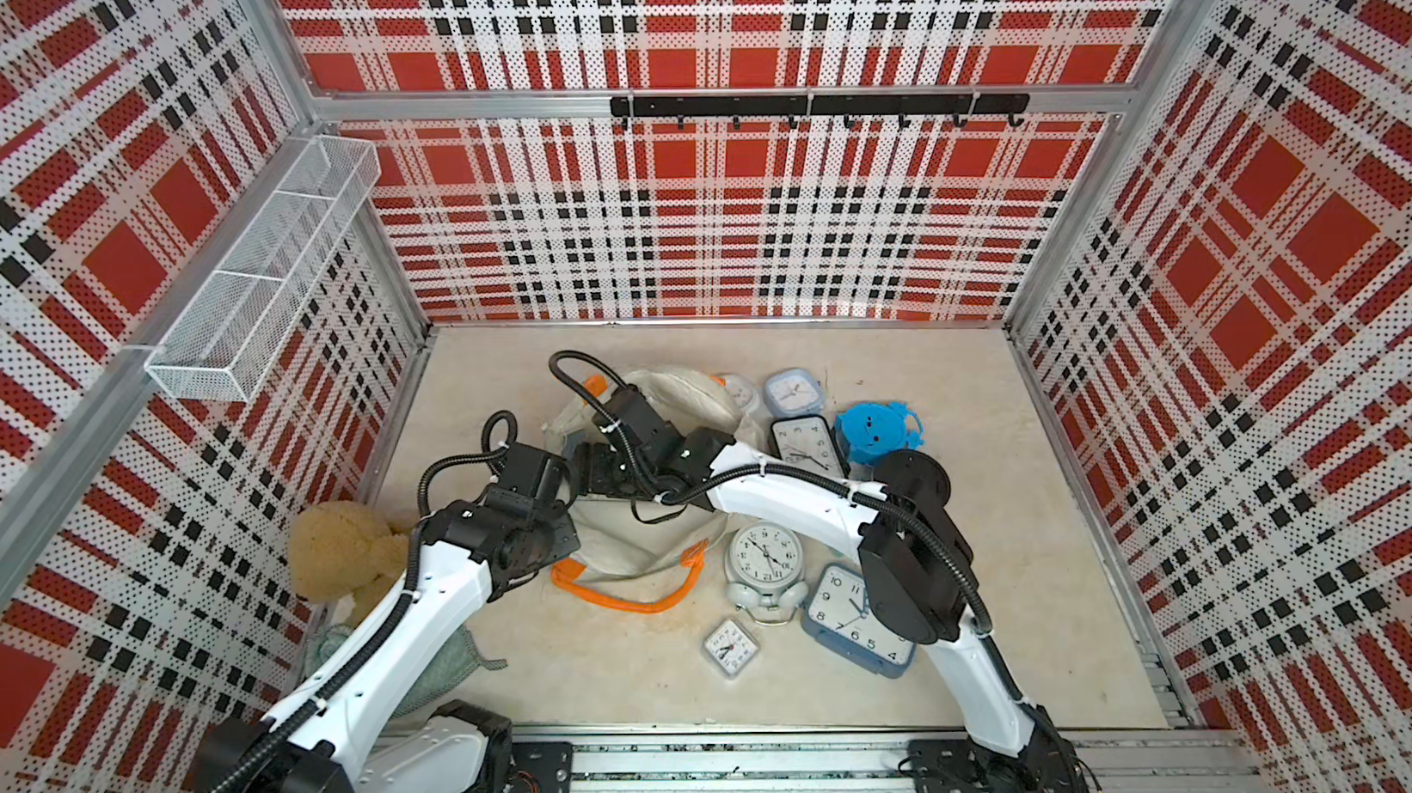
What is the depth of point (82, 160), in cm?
58.8
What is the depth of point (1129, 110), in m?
0.906
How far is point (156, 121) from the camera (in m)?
0.670
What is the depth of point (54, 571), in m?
0.559
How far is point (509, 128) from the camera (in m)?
0.961
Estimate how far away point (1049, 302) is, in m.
1.170
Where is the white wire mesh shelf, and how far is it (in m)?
(227, 345), 0.694 m
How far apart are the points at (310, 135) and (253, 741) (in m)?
0.799
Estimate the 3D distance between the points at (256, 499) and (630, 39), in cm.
78.6
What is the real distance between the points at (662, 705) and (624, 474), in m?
0.309
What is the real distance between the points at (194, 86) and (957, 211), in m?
1.091
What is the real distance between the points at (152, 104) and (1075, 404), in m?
1.347
